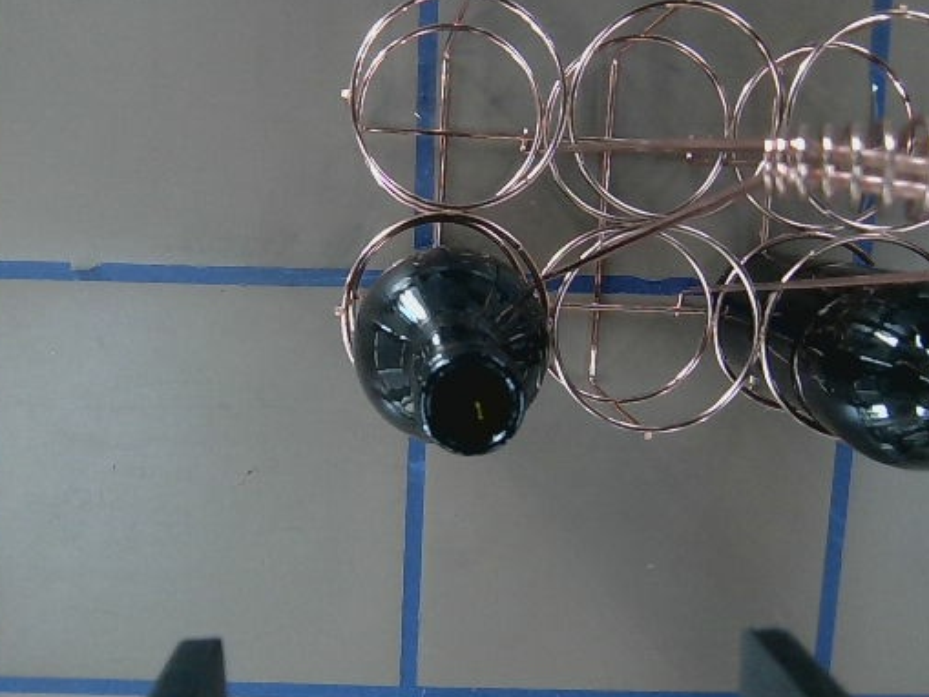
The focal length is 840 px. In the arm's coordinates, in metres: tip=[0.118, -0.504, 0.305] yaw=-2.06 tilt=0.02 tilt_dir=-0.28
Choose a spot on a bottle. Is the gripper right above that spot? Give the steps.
Bottle: pixel (480, 380)
Where the gripper would land: (441, 406)
Gap right in the image: about 0.004 m
Gap up in the image: about 0.045 m
Image right, in the arm's axes = (cos(yaw), sin(yaw)) = (cos(-2.06), sin(-2.06)) = (-0.470, -0.883)
Image up, in the arm's axes = (-sin(yaw), cos(yaw)) = (0.883, -0.470)
Move = gap right * image right + gap up * image up = 0.004 * (-0.470, -0.883) + 0.045 * (0.883, -0.470) = (0.038, -0.025) m
Goal = tip + move = (0.118, -0.504) + (0.038, -0.025) = (0.156, -0.529) m
Distance to move = sqrt(0.038^2 + (-0.025)^2) = 0.045 m
Lined up (within 0.02 m)? 0.045 >= 0.02, so no
